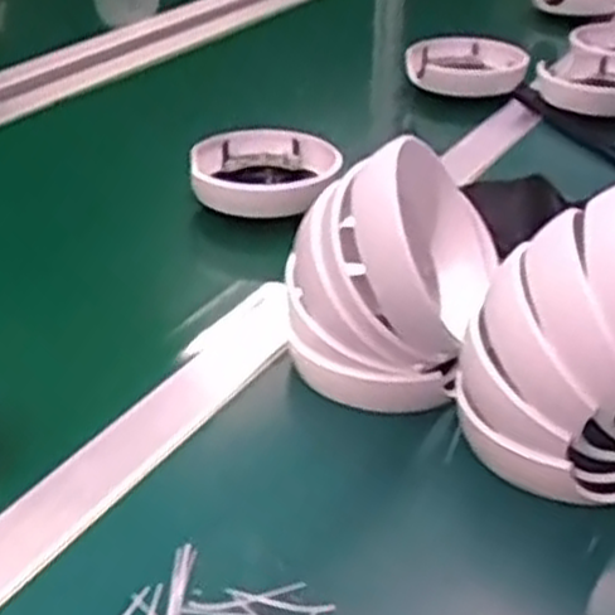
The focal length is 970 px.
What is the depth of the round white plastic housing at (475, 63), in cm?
97.6
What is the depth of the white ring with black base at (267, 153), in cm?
73.7
